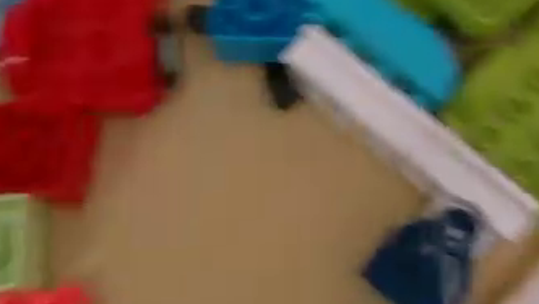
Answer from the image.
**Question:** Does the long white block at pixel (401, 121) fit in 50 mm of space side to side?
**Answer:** Yes.

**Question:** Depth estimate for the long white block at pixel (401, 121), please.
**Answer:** 21.0 cm.

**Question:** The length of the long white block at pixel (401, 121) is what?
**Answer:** 9.9 cm.

